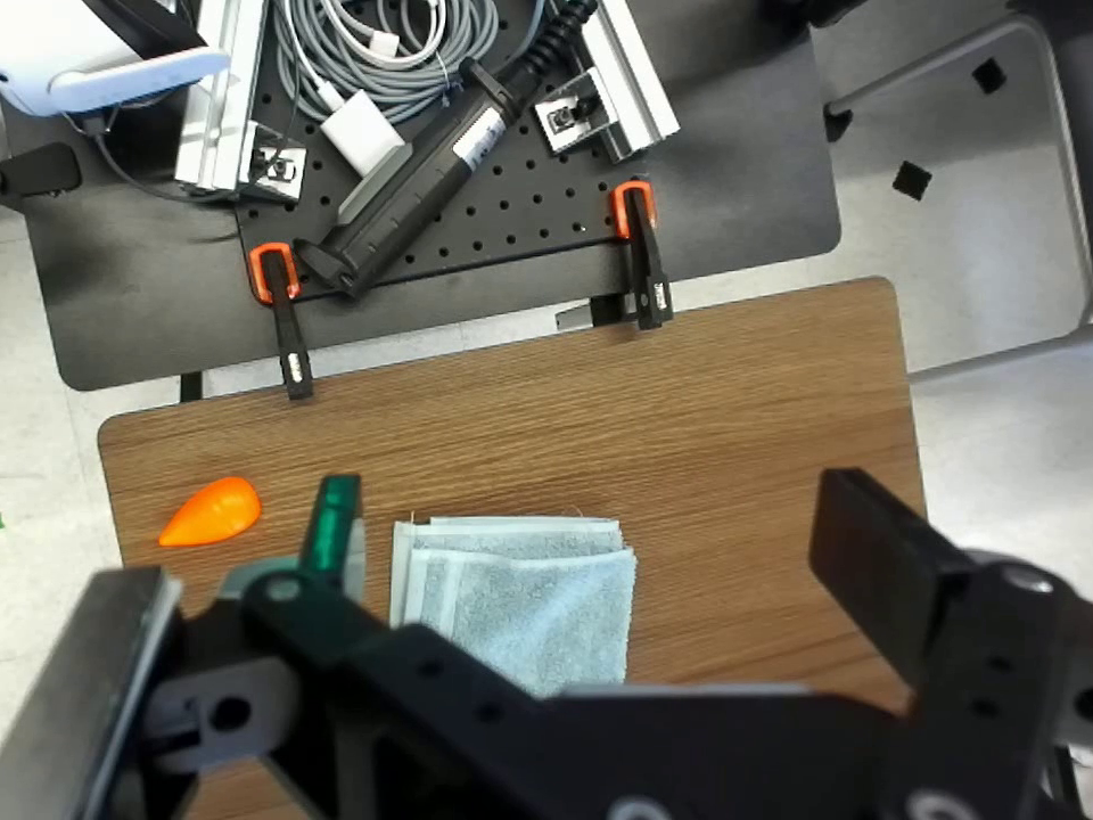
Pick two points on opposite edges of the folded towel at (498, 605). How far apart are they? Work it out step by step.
True size ~ 18.7 cm
Edges: (389, 605), (631, 605)
Apparent size = 631 - 389 = 242 px
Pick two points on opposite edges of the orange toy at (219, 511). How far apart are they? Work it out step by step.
True size ~ 7.7 cm
Edges: (157, 543), (257, 493)
Apparent size = sqrt((257 - 157)**2 + (543 - 493)**2) = 112 px
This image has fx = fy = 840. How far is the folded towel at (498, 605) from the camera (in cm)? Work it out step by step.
Depth = focal length * true size / apparent size = 840 * 18.7 / 242 = 64.9 cm
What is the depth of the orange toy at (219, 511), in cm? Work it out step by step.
Depth = focal length * true size / apparent size = 840 * 7.7 / 112 = 57.8 cm
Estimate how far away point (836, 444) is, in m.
0.67
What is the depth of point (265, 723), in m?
0.10
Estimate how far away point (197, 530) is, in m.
0.59
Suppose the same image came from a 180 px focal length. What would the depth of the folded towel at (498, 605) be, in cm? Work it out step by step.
Depth = focal length * true size / apparent size = 180 * 18.7 / 242 = 13.9 cm
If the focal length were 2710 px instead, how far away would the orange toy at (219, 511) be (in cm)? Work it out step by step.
Depth = focal length * true size / apparent size = 2710 * 7.7 / 112 = 186.3 cm
